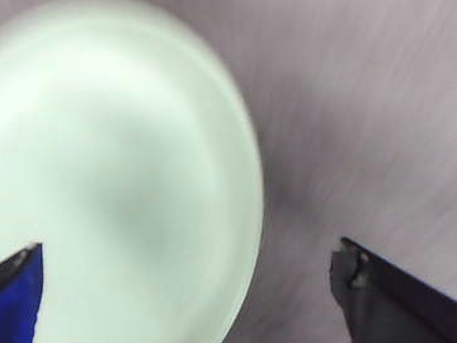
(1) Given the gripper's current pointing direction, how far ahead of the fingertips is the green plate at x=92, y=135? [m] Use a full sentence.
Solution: The axial distance from the jaws to the green plate at x=92, y=135 is 0.165 metres.
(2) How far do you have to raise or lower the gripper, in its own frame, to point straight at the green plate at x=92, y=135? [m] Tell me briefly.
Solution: You'd move 0.029 metres down.
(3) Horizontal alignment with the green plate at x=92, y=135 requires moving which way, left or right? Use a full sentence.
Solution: Aligning the TCP with the green plate at x=92, y=135 requires a shift to the left.
